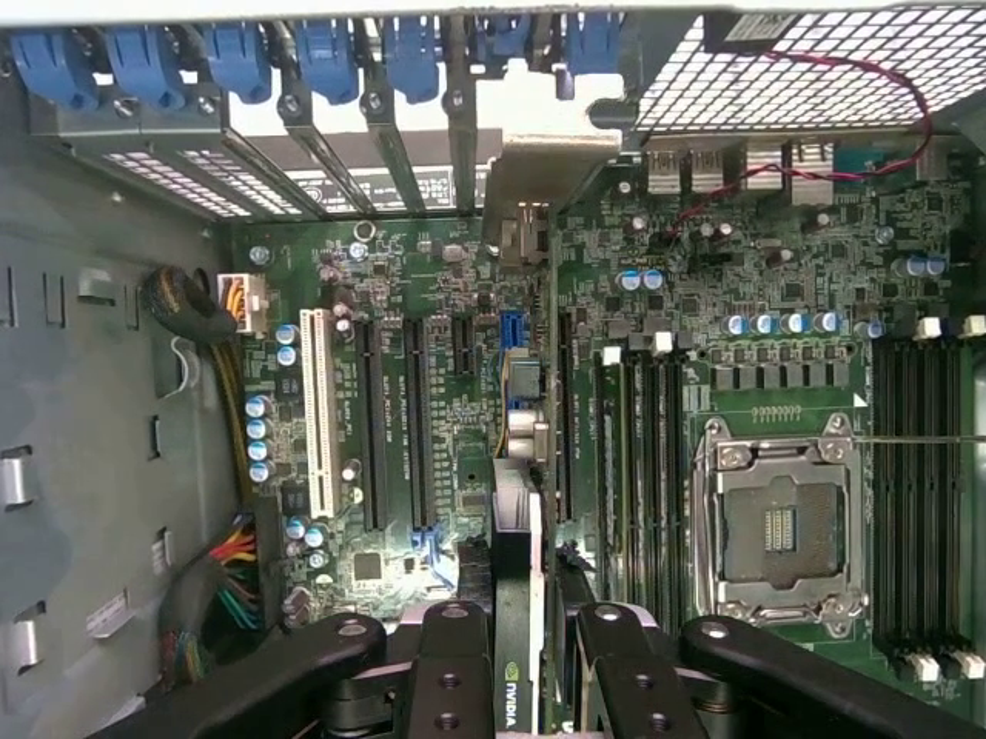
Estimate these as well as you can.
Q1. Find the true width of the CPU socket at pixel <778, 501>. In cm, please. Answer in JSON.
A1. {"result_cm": 7.8}

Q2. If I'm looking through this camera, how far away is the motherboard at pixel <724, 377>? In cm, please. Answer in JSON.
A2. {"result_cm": 25.9}

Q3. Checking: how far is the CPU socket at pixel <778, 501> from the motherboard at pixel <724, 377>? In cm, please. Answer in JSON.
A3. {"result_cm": 6.1}

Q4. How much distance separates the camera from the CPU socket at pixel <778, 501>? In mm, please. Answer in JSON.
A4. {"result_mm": 266}

